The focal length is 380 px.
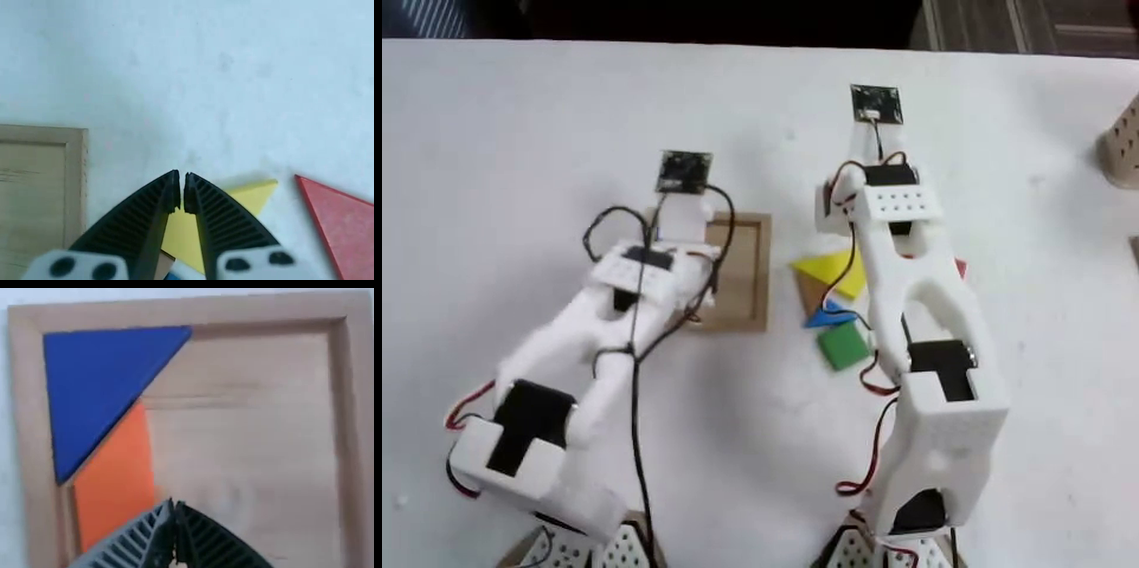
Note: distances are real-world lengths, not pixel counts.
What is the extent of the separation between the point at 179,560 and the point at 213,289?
0.295 feet

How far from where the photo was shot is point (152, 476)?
0.133 m

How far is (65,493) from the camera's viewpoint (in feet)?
0.434

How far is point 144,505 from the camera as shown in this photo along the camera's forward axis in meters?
0.131

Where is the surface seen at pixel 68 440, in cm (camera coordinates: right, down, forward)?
(-4.1, 0.4, 13.1)

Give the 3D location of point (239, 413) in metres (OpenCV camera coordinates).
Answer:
(0.018, -0.005, 0.135)

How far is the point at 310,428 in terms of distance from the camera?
0.135 m

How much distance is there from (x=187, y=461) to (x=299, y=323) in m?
0.062

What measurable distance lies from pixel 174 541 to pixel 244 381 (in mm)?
60

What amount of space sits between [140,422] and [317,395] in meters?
0.063

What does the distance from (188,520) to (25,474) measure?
2.30 inches

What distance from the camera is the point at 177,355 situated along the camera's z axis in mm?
132

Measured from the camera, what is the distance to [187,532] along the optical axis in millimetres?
114

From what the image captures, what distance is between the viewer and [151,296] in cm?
12.9

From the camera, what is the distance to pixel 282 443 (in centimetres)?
13.6

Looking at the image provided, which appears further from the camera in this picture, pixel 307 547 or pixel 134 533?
pixel 307 547

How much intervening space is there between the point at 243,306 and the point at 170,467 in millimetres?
61

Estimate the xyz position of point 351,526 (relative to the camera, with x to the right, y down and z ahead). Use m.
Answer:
(0.060, 0.036, 0.138)

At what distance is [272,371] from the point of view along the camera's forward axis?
0.135m
